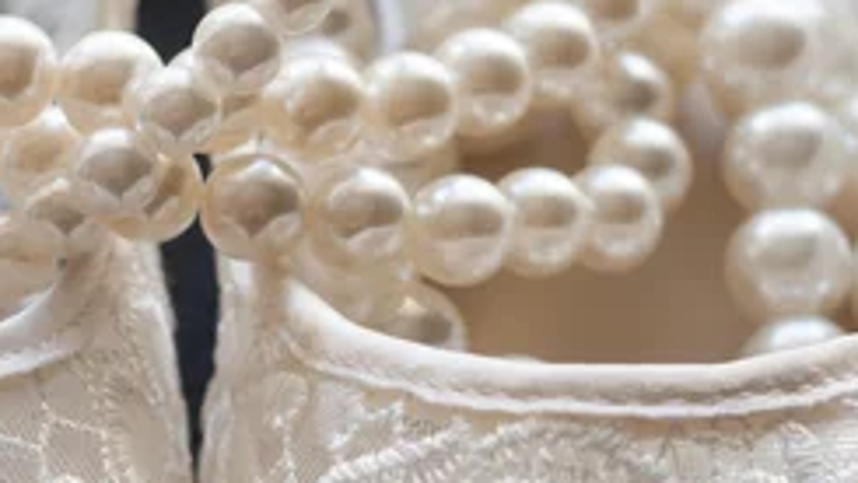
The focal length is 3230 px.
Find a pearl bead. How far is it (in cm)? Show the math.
Location: (789, 264)
Edge pixels: (726, 278), (852, 257)
Apparent span = √((852 − 726)² + (278 − 257)²) = 128 px
Actual span ≈ 1.2 cm
Distance = focal length × actual span ÷ apparent span = 3230 × 1.2 ÷ 128 = 30.3 cm
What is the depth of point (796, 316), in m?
0.294
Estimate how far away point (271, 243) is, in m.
0.273
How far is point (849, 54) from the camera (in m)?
0.310
